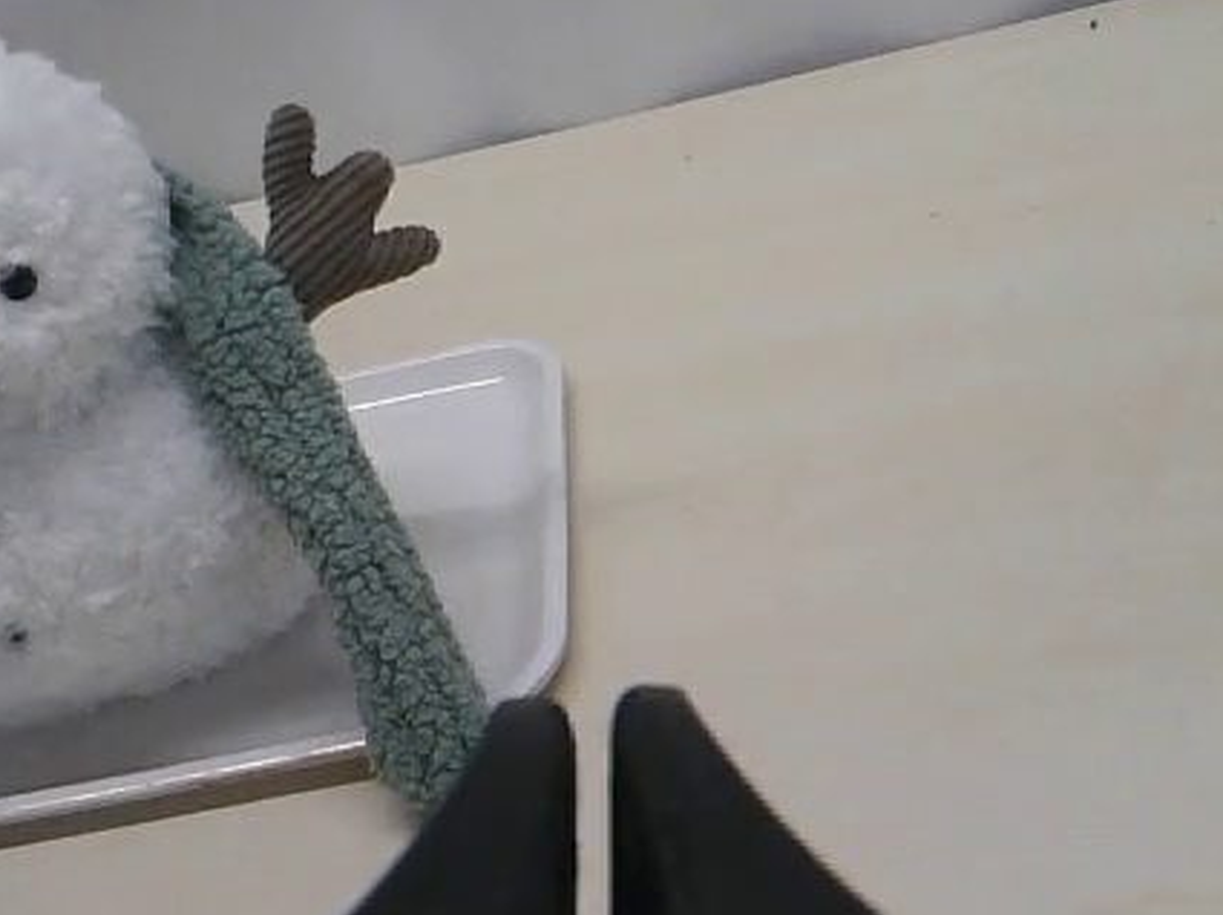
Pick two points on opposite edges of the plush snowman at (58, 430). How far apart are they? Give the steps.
Physical span ≈ 17.2 cm
Endpoints: (18, 52), (88, 705)
Span in pixels = √((88 - 18)² + (705 - 52)²) = 657 px
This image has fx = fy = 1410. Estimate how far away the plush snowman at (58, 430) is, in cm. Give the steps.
Depth = focal length · physical span / span in pixels = 1410 · 17.2 / 657 = 36.9 cm
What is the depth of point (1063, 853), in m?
0.306
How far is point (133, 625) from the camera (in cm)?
36.9
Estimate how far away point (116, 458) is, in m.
0.358
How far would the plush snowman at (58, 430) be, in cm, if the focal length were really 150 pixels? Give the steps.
Depth = focal length · physical span / span in pixels = 150 · 17.2 / 657 = 3.9 cm
